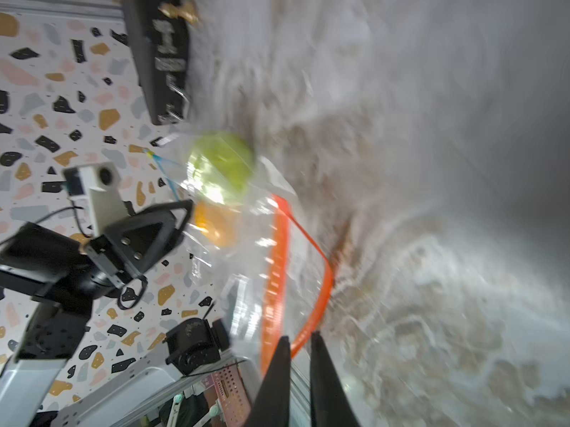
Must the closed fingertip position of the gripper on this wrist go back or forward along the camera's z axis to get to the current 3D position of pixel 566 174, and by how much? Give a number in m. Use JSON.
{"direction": "back", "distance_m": 0.026}

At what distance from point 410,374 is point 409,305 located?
48 millimetres

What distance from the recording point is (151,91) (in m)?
0.472

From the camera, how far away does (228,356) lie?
1.775ft

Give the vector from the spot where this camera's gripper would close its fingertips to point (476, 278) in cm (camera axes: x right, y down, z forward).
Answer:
(7.8, -2.3, 0.5)

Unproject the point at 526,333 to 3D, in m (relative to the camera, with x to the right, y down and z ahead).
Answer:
(0.096, 0.045, 0.089)

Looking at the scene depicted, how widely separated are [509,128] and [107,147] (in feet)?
2.794

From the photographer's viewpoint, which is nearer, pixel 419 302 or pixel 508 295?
pixel 508 295

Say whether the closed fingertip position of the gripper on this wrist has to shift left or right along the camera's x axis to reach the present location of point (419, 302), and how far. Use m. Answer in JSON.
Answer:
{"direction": "right", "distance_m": 0.068}

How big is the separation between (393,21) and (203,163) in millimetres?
196

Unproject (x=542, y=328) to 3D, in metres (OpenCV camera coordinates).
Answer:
(0.098, 0.041, 0.084)

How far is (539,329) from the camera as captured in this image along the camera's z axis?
0.278ft

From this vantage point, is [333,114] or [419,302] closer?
[419,302]

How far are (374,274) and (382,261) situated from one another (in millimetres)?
14

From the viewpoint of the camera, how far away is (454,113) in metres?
0.092

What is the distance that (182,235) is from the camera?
1.012ft

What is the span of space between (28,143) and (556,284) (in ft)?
3.043

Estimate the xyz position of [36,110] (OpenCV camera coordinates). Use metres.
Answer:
(-0.609, -0.237, 0.630)

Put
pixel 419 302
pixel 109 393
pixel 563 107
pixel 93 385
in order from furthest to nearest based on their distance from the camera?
pixel 93 385 > pixel 109 393 > pixel 419 302 > pixel 563 107

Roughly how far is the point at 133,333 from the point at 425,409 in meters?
0.845

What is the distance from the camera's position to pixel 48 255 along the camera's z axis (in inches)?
12.44

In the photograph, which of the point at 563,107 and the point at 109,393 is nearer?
the point at 563,107

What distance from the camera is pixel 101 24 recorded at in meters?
0.669

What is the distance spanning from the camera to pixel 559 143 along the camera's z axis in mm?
69

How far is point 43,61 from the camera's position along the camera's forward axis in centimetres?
62.7

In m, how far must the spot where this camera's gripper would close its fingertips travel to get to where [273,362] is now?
0.021

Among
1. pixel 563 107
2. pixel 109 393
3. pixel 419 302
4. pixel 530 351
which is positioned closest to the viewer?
pixel 563 107
